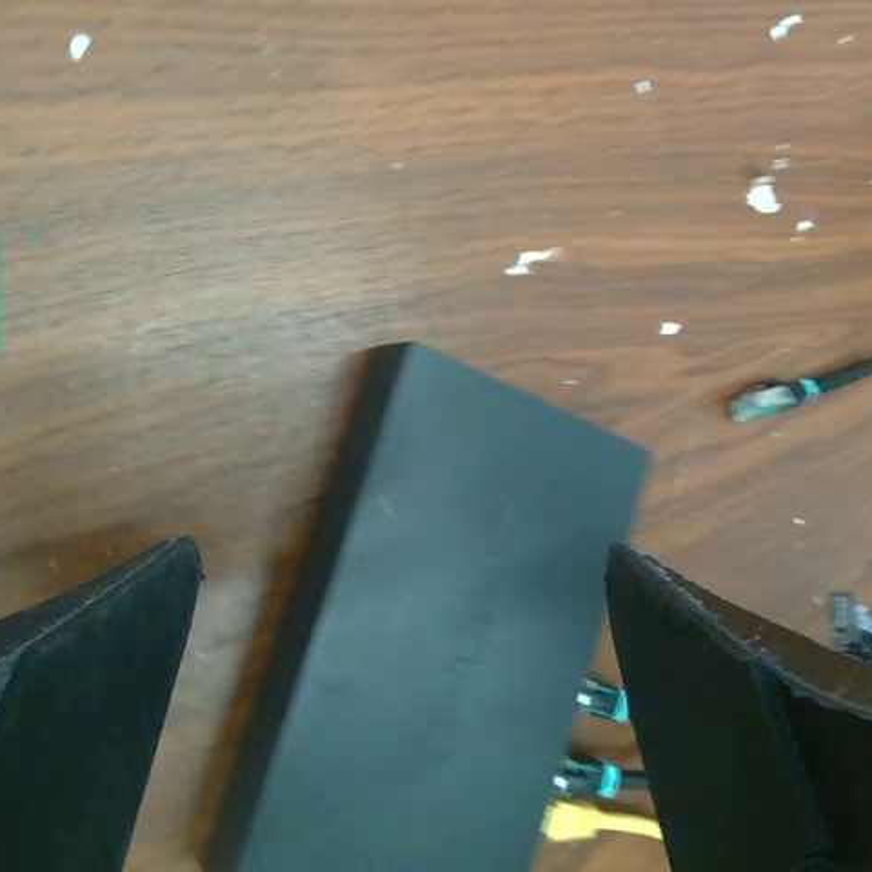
Prompt: If you want to line up with the yellow plug, is it a left or a right move?
Response: right

